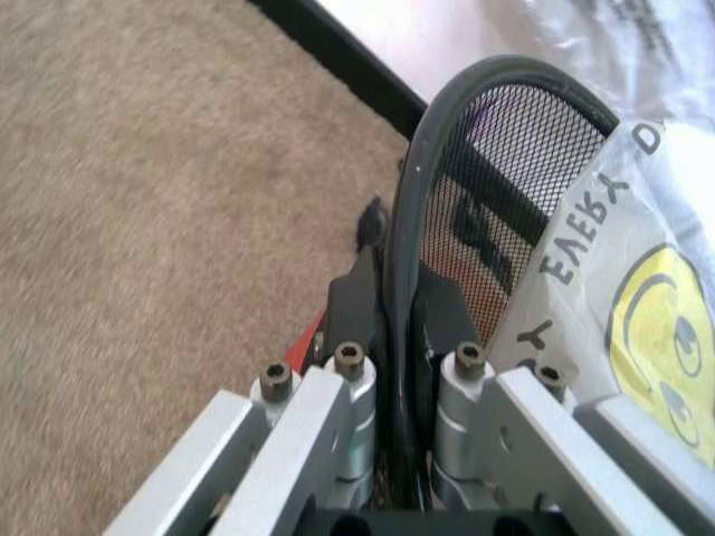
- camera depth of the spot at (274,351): 34.5 cm.
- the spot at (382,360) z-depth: 9.6 cm.
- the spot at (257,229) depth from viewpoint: 35.8 cm.
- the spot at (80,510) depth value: 25.1 cm.
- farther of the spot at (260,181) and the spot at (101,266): The spot at (260,181).
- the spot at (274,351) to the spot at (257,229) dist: 9.1 cm.
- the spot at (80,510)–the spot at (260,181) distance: 24.6 cm.
